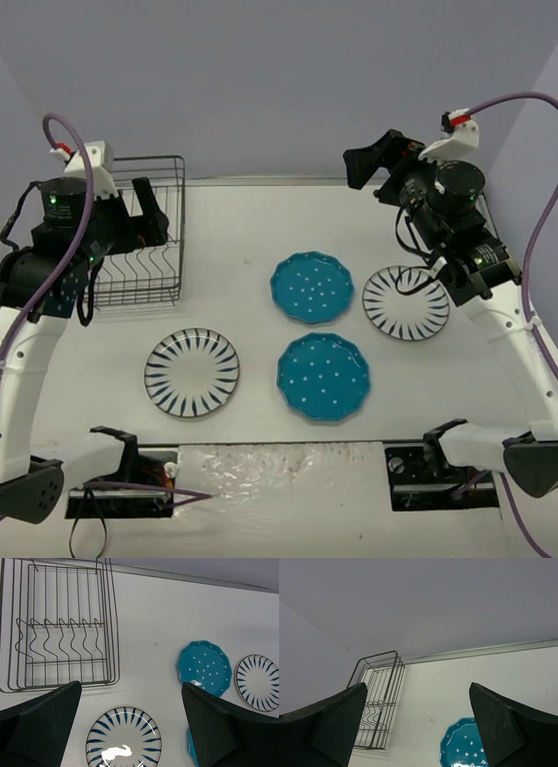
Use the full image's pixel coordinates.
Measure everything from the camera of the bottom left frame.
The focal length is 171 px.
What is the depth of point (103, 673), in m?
0.490
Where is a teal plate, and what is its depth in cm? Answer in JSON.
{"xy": [205, 667], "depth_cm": 56.1}
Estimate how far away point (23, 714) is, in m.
0.076
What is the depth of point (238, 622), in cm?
64.7
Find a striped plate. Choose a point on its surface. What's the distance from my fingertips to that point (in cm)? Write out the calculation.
Where the fingertips would meet: pixel (131, 684), depth ≈ 14.9 cm
Striped plate: pixel (124, 738), depth ≈ 46.6 cm
Forward = object depth - fingertip depth = 46.6 - 14.9 = 31.7 cm
Right of the fingertips ≈ -3.1 cm
Down from the fingertips ≈ 18.5 cm
Total distance = sqrt(forward^2 + right^2 + down^2) = sqrt(31.7^2 + (-3.1)^2 + 18.5^2) = 36.8 cm
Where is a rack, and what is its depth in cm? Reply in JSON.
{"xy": [61, 632], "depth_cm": 48.9}
